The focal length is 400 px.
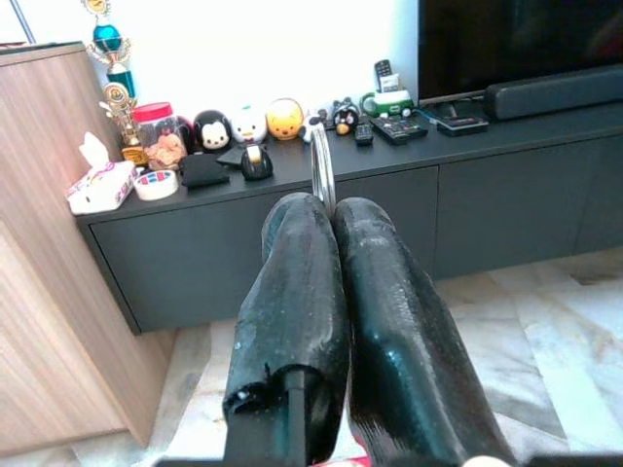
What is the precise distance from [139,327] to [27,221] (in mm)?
387

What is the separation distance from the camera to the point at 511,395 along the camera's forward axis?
92.4 centimetres

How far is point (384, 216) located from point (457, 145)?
2.831 feet

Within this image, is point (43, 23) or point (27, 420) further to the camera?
point (43, 23)

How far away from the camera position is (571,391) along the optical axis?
907mm

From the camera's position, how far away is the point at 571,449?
0.81m

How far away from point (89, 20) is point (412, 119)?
0.87 m

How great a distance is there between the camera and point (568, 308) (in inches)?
43.64

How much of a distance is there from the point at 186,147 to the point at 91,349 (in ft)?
1.79

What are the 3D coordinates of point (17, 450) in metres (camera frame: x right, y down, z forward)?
(-0.666, 0.513, 0.898)

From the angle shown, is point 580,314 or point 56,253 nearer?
point 56,253

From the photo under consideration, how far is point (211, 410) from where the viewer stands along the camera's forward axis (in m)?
1.01

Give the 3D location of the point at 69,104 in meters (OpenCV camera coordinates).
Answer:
(-0.543, -0.277, 0.888)

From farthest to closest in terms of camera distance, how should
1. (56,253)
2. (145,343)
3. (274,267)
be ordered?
(145,343) → (56,253) → (274,267)

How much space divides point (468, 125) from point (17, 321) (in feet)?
3.34

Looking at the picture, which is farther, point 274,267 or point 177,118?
point 177,118

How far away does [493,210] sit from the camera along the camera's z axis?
90.5 cm

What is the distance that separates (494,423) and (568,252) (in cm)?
112.2

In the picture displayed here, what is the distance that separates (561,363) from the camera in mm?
970

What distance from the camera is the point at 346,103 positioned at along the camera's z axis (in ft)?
3.67

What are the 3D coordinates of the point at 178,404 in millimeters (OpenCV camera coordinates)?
(-346, 472, 1036)

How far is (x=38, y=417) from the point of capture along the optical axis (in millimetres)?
854

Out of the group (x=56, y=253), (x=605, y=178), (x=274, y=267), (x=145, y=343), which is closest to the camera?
(x=274, y=267)
